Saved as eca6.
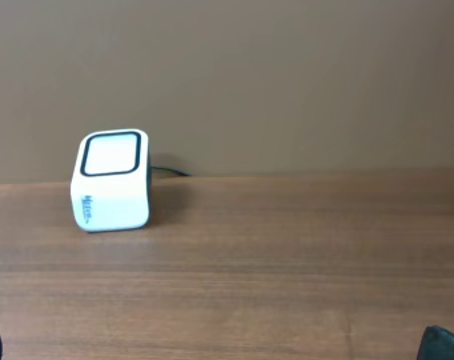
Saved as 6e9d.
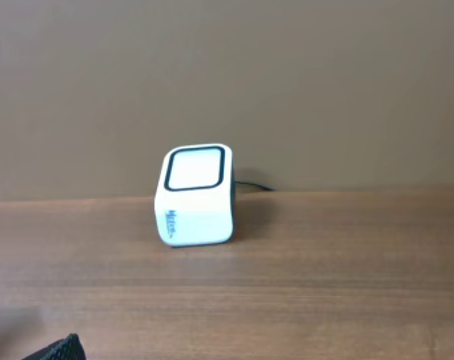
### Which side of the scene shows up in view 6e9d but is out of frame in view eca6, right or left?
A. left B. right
A

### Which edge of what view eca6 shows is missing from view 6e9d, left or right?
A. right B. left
A

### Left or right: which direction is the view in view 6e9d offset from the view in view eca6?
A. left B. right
A

